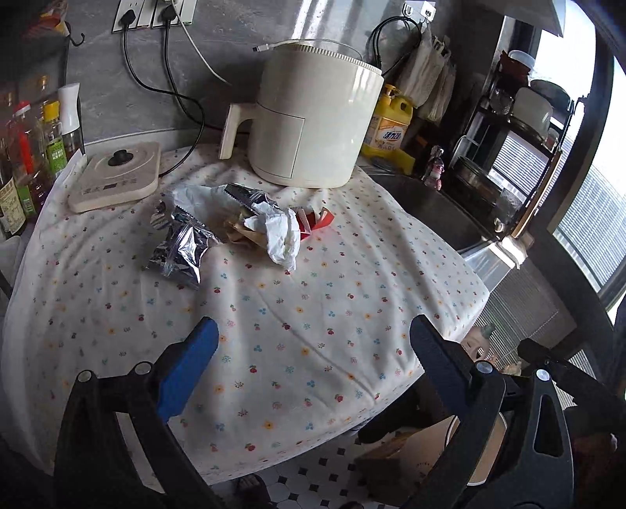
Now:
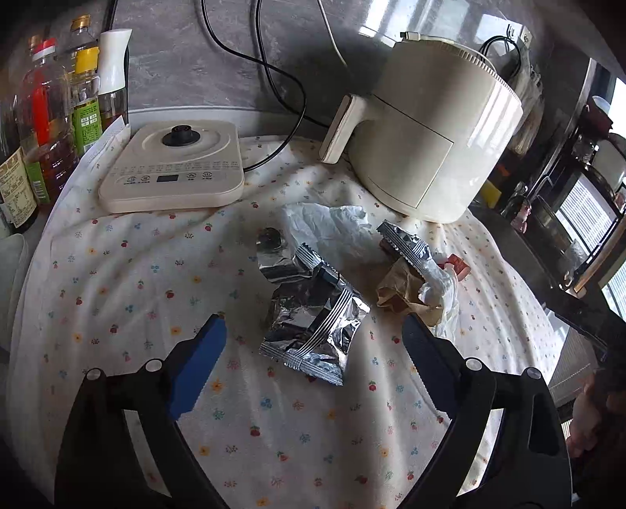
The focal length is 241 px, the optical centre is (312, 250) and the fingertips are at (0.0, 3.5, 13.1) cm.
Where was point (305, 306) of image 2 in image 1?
[172, 239]
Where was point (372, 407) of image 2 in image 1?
[215, 305]
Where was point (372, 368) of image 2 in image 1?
[220, 279]
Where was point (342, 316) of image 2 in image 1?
[188, 238]
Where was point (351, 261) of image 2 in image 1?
[220, 217]
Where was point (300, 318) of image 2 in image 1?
[168, 245]
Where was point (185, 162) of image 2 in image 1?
[122, 174]
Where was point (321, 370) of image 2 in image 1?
[181, 277]
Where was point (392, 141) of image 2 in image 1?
[267, 131]
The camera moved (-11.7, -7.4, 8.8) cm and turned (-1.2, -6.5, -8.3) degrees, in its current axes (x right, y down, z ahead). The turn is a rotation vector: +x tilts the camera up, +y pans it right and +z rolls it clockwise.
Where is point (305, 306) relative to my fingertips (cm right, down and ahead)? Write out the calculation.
In image 1: (172, 239)
Lens distortion: too large to triangulate
Depth ≈ 14.9 cm
Right of the camera = (x − centre x) × depth ÷ focal length = (305 − 312) × 14.9 ÷ 241 = -0.4 cm
Down from the camera = (y − centre y) × depth ÷ focal length = (306 − 250) × 14.9 ÷ 241 = 3.5 cm
Offset = (right, down, depth) − fingertips = (-0.4, 3.5, 14.9) − (0.0, 3.5, 13.1) = (-0.4, 0.0, 1.8) cm
Would closing now pinch that exact spot? no
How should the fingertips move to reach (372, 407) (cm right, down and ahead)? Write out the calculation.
In image 1: (215, 305)
Lens distortion: too large to triangulate
Depth ≈ 13.9 cm
Right of the camera ≈ 4.2 cm
Down from the camera ≈ 11.0 cm
Offset = (right, down, depth) − fingertips = (4.2, 11.0, 13.9) − (0.0, 3.5, 13.1) = (4.2, 7.5, 0.8) cm
Would closing now pinch that exact spot? no
